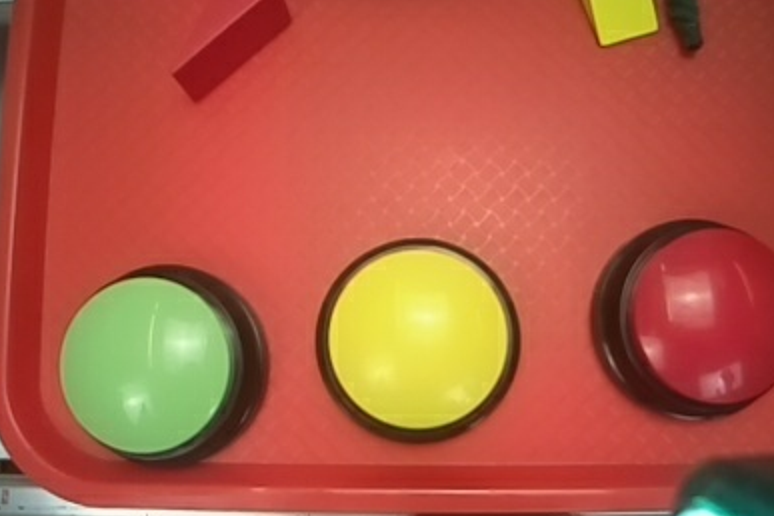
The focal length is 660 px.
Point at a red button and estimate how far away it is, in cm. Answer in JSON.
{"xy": [707, 315], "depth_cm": 26.8}
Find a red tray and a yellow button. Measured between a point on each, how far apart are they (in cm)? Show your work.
Red tray: pixel (427, 141), depth ≈ 30.2 cm
Yellow button: pixel (419, 339), depth ≈ 26.2 cm
Offset in the image plane ≈ 9.0 cm
Depth offset = 30.2 − 26.2 = 4.0 cm
Total distance = √(offset in the image plane² + depth offset²) = √(9.0² + 4.0²) = 9.8 cm
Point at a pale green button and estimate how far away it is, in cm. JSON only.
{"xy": [151, 365], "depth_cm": 25.9}
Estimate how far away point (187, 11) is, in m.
0.31
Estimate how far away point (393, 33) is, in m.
0.31
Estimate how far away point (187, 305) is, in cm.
26.4
